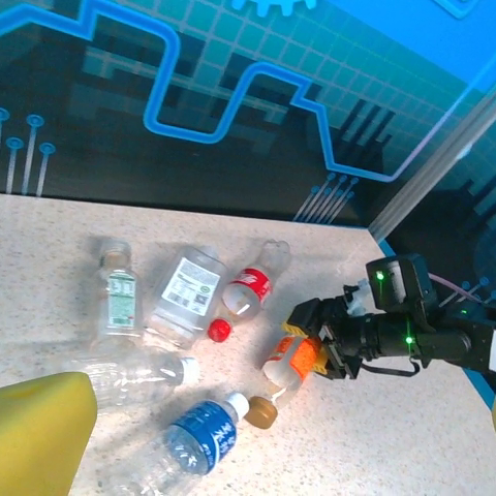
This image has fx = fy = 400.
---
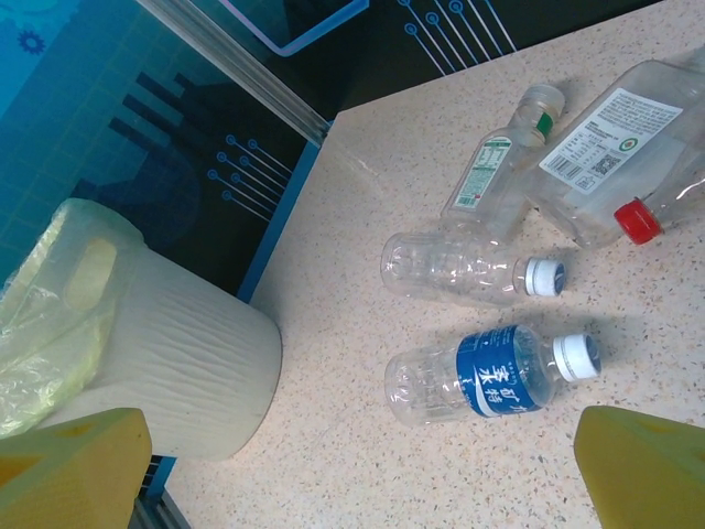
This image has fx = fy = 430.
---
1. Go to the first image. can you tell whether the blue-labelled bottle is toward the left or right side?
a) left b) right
a
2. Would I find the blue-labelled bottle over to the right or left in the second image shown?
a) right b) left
a
